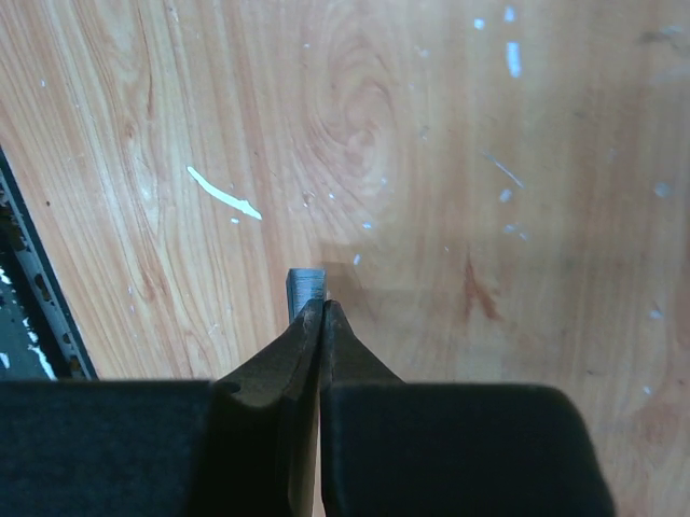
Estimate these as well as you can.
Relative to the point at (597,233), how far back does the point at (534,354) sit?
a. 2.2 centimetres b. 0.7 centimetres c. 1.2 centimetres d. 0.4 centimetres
a
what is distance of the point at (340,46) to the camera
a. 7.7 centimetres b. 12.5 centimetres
b
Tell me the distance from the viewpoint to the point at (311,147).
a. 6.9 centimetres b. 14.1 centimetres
b
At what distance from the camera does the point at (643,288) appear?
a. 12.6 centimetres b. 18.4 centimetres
a
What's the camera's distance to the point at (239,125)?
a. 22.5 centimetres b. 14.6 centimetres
b
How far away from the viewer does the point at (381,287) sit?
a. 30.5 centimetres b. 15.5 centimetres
b
